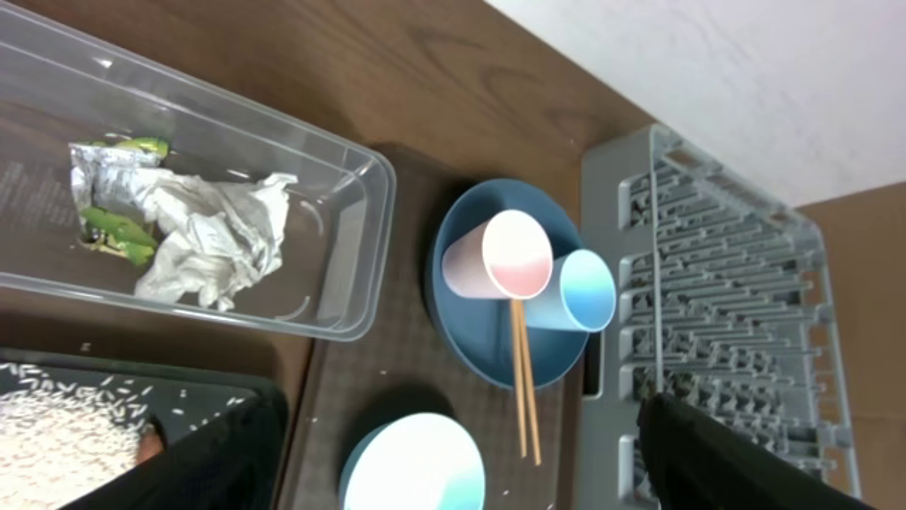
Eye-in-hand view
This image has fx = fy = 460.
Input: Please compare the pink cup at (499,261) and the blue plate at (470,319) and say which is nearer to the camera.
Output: The pink cup sits closer.
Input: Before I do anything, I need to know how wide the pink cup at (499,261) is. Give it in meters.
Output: I'd put it at 0.095 meters.
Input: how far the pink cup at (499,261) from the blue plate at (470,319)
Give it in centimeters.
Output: Straight line: 8.8 centimeters.
